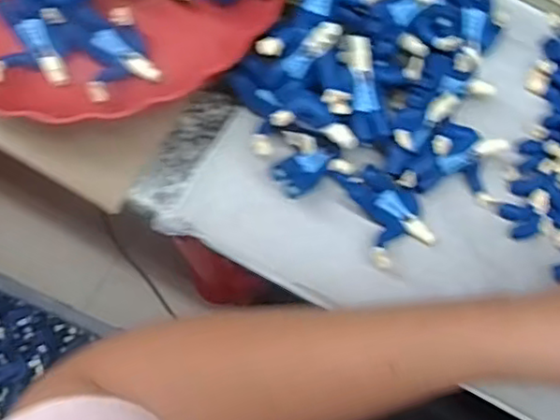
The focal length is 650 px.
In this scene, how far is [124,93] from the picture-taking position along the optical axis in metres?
0.402

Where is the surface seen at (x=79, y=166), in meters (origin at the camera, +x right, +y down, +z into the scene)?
(-0.119, -0.026, 0.408)

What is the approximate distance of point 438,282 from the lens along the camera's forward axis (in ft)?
1.201

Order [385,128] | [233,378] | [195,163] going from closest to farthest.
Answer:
[233,378] → [385,128] → [195,163]

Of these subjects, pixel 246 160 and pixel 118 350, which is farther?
pixel 246 160

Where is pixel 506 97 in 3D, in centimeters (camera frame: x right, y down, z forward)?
(14.0, -6.9, 38.9)

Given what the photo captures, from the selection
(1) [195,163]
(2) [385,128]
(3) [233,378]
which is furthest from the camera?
(1) [195,163]

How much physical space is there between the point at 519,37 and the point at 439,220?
4.96 inches

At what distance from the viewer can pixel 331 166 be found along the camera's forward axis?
1.237 ft

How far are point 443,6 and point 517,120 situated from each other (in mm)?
82

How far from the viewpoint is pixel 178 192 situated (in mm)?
392

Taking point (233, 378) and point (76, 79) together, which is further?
point (76, 79)

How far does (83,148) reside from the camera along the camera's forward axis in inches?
16.13

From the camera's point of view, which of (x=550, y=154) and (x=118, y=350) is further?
(x=550, y=154)

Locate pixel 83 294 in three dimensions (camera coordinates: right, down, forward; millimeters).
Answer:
(-336, 147, 1182)

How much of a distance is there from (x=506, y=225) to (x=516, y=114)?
0.071 meters

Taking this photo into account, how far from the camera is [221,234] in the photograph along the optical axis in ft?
1.271

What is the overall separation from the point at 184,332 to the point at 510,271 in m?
0.190

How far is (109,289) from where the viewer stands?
3.848 feet

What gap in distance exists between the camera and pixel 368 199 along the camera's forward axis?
1.199 feet

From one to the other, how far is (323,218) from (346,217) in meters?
0.014

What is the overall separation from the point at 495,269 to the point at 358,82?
133mm

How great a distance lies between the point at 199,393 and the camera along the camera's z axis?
10.83 inches
